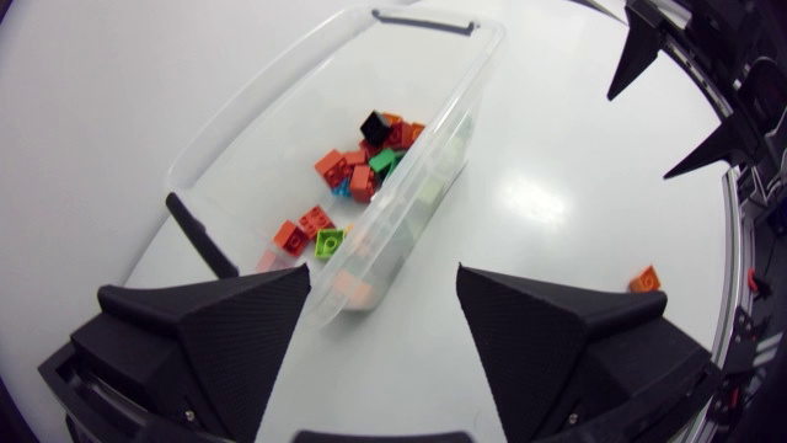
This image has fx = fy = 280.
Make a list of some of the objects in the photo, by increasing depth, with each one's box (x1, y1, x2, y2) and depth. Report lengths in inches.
- clear plastic bin: [167, 6, 504, 325]; 9.9 in
- lime green toy brick: [315, 229, 346, 260]; 11.5 in
- orange toy brick: [273, 220, 309, 257]; 11.9 in
- orange toy brick: [349, 165, 375, 203]; 12.3 in
- orange toy brick: [299, 206, 334, 240]; 12.4 in
- lime green toy brick: [368, 148, 396, 174]; 12.6 in
- orange toy brick: [315, 149, 350, 188]; 13.0 in
- black toy brick: [360, 111, 391, 146]; 13.0 in
- orange toy brick: [343, 149, 368, 167]; 13.1 in
- red toy brick: [382, 122, 402, 148]; 13.2 in
- blue toy brick: [331, 178, 350, 197]; 13.2 in

